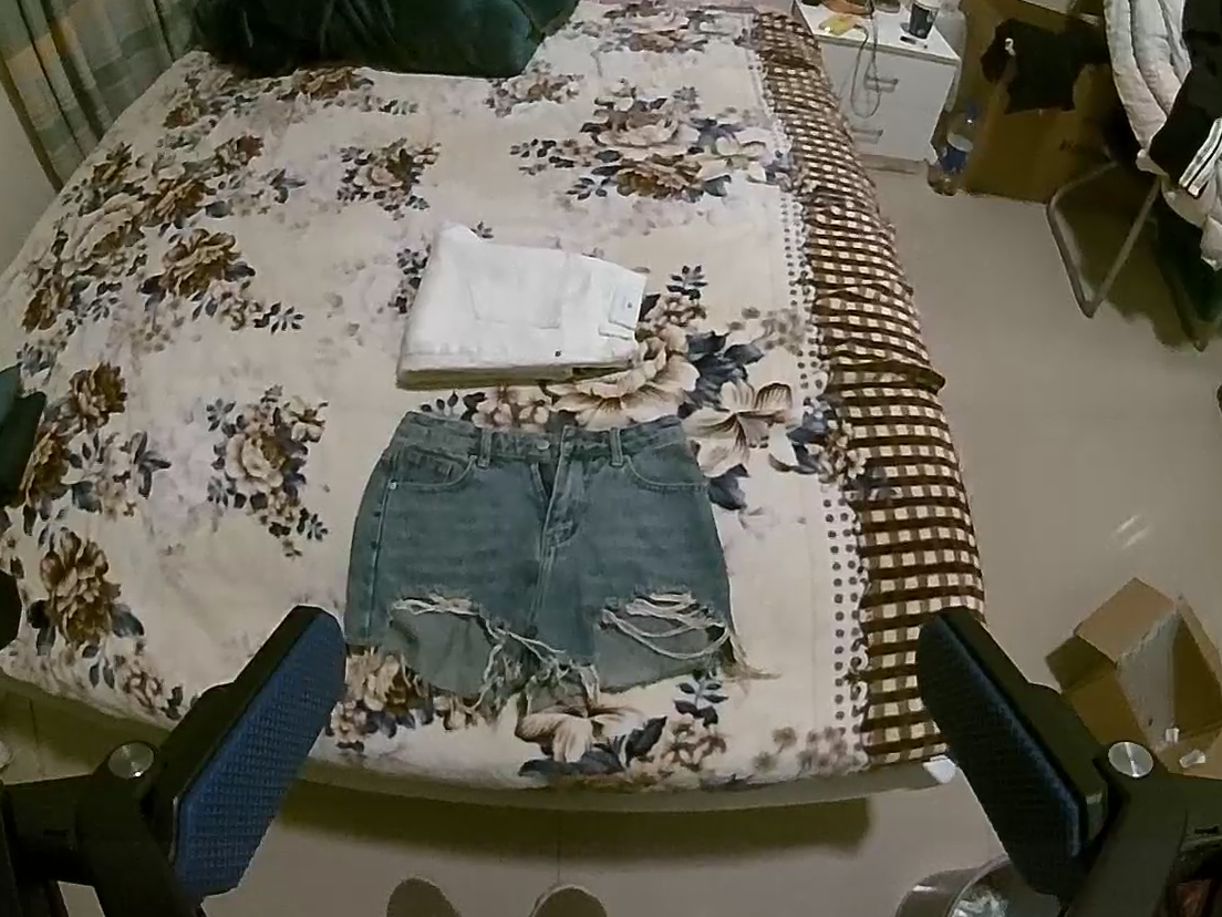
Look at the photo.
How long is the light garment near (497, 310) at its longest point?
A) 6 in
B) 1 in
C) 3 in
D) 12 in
D
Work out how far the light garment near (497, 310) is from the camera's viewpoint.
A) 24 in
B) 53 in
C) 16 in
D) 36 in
D
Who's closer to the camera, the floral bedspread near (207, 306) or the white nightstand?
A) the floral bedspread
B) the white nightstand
A
